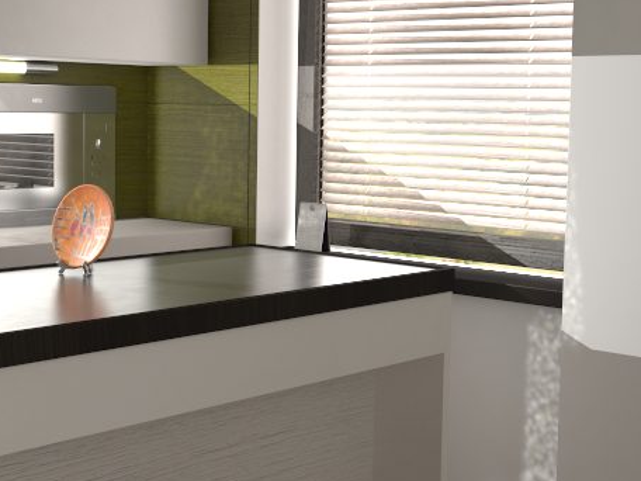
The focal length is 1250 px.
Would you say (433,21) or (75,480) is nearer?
(75,480)

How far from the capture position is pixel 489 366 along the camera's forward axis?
3.59 m

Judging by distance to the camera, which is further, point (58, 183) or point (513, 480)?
point (58, 183)

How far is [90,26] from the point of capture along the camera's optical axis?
3879mm

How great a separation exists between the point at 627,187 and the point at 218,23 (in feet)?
5.52

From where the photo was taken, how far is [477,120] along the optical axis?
12.4 feet

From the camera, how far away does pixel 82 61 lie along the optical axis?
4104 mm

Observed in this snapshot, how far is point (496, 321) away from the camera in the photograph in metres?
3.56

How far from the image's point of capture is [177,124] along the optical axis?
441 cm

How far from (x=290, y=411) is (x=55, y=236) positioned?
0.65m

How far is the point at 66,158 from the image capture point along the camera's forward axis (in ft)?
13.9

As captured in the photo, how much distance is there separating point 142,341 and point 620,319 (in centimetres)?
146

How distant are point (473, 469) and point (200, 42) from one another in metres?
1.69

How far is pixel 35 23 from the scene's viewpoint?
373 centimetres

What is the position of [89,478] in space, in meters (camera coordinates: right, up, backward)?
(-0.44, -0.45, -2.40)

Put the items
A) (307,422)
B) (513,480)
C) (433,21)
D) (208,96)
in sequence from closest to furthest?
(307,422), (513,480), (208,96), (433,21)

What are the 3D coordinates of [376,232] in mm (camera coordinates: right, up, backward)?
(180, 25, -4039)

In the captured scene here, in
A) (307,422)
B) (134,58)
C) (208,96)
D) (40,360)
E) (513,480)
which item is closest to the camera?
(40,360)

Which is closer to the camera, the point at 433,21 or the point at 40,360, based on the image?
the point at 40,360

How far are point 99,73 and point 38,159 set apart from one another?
39 cm

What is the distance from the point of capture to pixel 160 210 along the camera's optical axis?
4.49 m

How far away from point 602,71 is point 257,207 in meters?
1.42

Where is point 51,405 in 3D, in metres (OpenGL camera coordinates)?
(-0.44, -0.27, -2.06)
